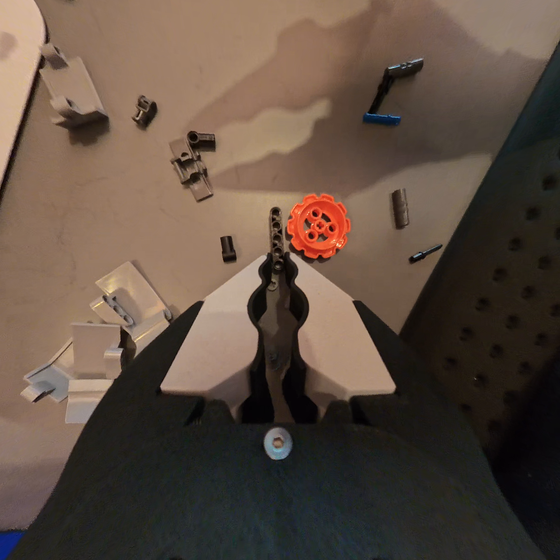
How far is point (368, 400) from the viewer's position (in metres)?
0.061

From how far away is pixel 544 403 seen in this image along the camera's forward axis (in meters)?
0.150

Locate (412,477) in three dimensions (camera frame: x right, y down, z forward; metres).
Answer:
(0.025, 0.037, 0.044)

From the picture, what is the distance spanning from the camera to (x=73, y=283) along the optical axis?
5.72 inches

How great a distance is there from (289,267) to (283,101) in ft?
0.367

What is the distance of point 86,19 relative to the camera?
13.9 cm

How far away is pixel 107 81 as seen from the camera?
141 millimetres

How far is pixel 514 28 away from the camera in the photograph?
161 mm

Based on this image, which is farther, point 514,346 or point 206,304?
point 514,346

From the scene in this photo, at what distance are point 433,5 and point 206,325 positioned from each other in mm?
247

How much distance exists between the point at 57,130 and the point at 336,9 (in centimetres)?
18.9

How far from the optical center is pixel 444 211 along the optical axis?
16.4 centimetres

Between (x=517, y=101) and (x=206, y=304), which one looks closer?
(x=206, y=304)

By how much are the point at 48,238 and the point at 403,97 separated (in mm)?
244

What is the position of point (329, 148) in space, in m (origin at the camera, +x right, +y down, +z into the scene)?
(0.033, -0.087, 0.155)

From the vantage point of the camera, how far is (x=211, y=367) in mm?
69

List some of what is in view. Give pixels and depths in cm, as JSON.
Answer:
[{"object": "grey table", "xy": [121, 212], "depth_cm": 14.6}]
